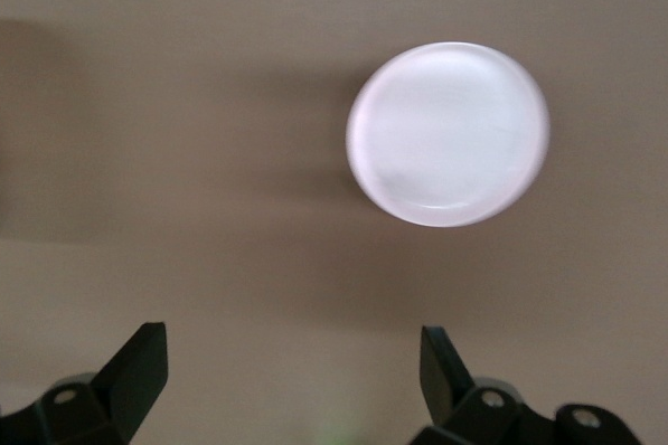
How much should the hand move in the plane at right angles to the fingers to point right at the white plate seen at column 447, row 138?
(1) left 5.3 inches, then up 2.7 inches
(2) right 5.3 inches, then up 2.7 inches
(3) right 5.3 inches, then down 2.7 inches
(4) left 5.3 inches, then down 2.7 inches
(2) right 5.3 inches, then up 2.7 inches
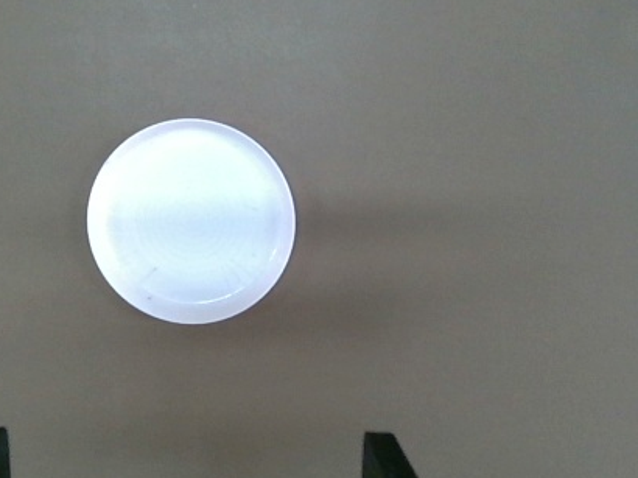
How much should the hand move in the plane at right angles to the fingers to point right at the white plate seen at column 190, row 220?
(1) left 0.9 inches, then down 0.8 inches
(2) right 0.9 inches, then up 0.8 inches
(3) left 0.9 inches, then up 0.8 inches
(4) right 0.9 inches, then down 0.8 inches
(3) left 0.9 inches, then up 0.8 inches
